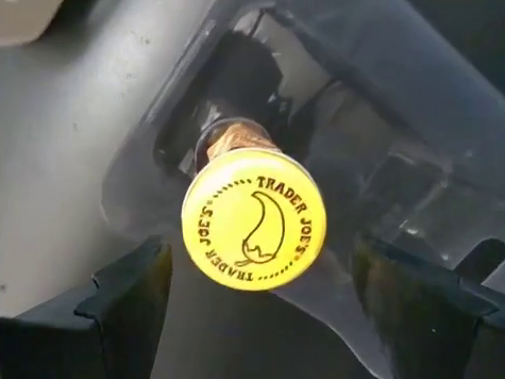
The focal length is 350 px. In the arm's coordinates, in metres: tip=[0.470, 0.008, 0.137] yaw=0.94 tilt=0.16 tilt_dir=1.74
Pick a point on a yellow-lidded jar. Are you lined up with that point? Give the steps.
Yellow-lidded jar: at (254, 232)
Going straight down, the gripper lands at: (256, 243)
Gap right in the picture ≈ -0.001 m
Gap up in the picture ≈ 0.004 m
Picture right, in the arm's axes = (cos(yaw), sin(yaw)) = (cos(0.94), sin(0.94)) = (0.590, 0.808)
Picture up, in the arm's axes = (-sin(yaw), cos(yaw)) = (-0.808, 0.590)
Move = gap right * picture right + gap up * picture up = -0.001 * (0.590, 0.808) + 0.004 * (-0.808, 0.590) = (-0.004, 0.002) m
Goal = tip + move = (0.470, 0.008) + (-0.004, 0.002) = (0.466, 0.010) m
Length of the move = sqrt((-0.004)^2 + 0.002^2) = 0.004 m
Lined up (within 0.02 m)? 0.004 < 0.02, so yes
